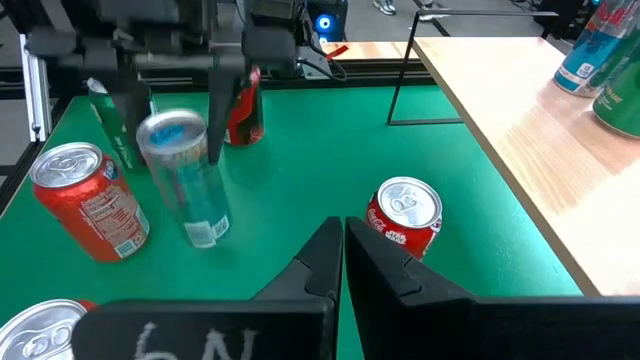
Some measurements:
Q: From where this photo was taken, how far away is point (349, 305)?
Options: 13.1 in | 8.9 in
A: 13.1 in
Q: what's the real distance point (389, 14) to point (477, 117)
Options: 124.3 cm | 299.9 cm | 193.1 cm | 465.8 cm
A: 299.9 cm
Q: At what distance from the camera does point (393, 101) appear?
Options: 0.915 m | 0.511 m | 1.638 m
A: 0.511 m
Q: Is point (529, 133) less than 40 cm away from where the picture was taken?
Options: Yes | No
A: Yes
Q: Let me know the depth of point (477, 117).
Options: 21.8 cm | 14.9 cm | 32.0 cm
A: 32.0 cm
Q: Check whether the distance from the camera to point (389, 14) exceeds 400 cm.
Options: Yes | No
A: No
